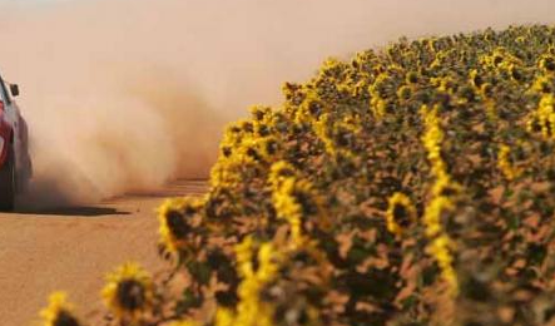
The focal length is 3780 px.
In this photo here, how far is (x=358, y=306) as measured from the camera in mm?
17082

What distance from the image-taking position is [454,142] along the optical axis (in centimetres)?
2188

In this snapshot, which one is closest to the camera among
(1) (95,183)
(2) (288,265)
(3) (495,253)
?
(2) (288,265)

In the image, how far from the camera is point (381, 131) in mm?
25515

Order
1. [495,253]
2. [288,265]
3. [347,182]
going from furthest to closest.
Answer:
[347,182], [495,253], [288,265]

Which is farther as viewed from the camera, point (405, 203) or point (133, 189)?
point (133, 189)

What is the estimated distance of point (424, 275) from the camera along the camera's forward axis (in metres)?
16.7

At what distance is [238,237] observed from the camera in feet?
63.8

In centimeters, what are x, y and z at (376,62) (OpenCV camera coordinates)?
(132, -134, 5035)

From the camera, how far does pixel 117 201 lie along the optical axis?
45.7 metres

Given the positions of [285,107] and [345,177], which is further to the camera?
[285,107]

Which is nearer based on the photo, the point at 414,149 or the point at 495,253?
the point at 495,253

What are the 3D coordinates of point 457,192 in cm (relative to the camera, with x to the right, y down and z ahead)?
(85, 14, 1770)

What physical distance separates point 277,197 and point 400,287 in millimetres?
725

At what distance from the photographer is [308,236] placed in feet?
55.3

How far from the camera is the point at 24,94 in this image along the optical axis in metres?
65.8

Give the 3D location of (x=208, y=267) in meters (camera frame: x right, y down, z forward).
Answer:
(-0.31, 0.47, 16.92)

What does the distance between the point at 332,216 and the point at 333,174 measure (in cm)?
331

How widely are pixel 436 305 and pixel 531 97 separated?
14719 mm

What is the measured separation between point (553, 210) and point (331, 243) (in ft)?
5.37

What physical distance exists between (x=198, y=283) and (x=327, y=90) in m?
22.0

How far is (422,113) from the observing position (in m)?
26.8

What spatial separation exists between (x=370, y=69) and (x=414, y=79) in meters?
9.57
